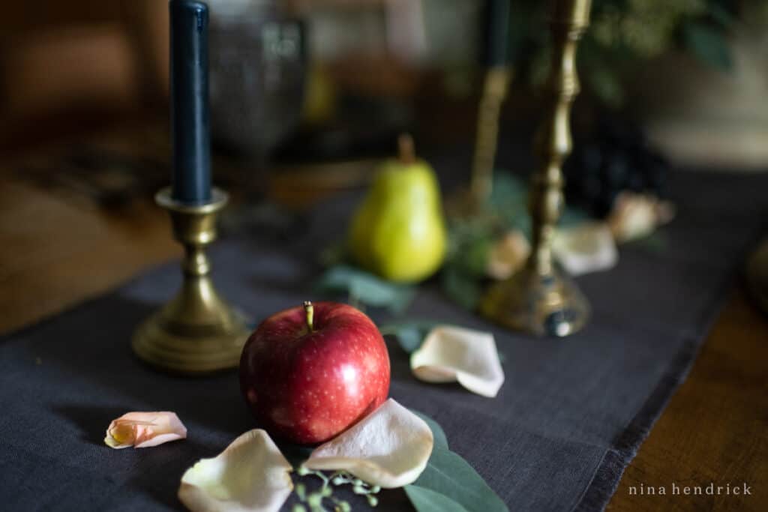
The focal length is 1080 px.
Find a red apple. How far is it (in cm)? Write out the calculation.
Pixel: (315, 372)
Edges: (246, 401), (382, 341)
Apparent size = sqrt((382 - 246)**2 + (401 - 341)**2) = 149 px
Actual size ~ 7.6 cm
Depth = focal length * actual size / apparent size = 1080 * 7.6 / 149 = 55.1 cm
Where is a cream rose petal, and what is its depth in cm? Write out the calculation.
Pixel: (379, 447)
Edges: (304, 462), (432, 437)
Apparent size = sqrt((432 - 304)**2 + (462 - 437)**2) = 130 px
Actual size ~ 6.5 cm
Depth = focal length * actual size / apparent size = 1080 * 6.5 / 130 = 54.0 cm
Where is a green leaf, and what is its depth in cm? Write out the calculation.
Pixel: (365, 288)
Edges: (321, 276), (410, 300)
Apparent size = sqrt((410 - 321)**2 + (300 - 276)**2) = 92 px
Actual size ~ 6.1 cm
Depth = focal length * actual size / apparent size = 1080 * 6.1 / 92 = 71.6 cm
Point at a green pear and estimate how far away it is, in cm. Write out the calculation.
Pixel: (401, 221)
Edges: (393, 279), (410, 138)
Apparent size = sqrt((410 - 393)**2 + (279 - 138)**2) = 142 px
Actual size ~ 9.6 cm
Depth = focal length * actual size / apparent size = 1080 * 9.6 / 142 = 73.0 cm
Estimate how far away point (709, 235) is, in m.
0.83
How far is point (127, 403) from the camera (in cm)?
59.0
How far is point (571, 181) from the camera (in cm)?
84.4
